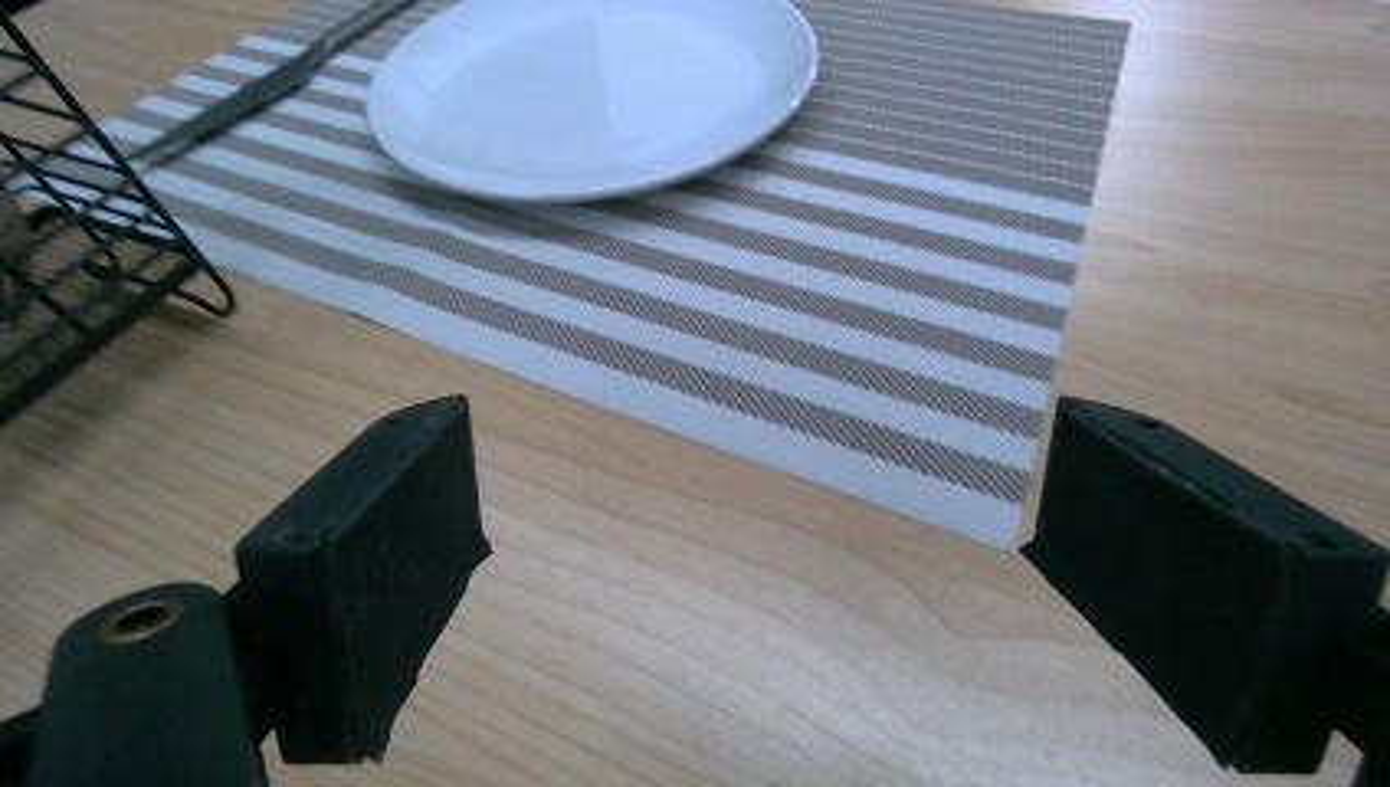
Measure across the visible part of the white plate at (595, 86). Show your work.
Physical size ≈ 18.9 cm
Opposite edges: (368, 101), (801, 101)
Size in pixels = 801 - 368 = 433 px
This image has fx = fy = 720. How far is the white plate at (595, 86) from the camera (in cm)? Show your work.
Depth = focal length · physical size / size in pixels = 720 · 18.9 / 433 = 31.4 cm
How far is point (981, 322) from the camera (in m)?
0.230
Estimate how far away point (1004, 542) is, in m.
0.184
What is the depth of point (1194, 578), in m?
0.072
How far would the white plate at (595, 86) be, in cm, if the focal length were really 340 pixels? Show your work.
Depth = focal length · physical size / size in pixels = 340 · 18.9 / 433 = 14.8 cm
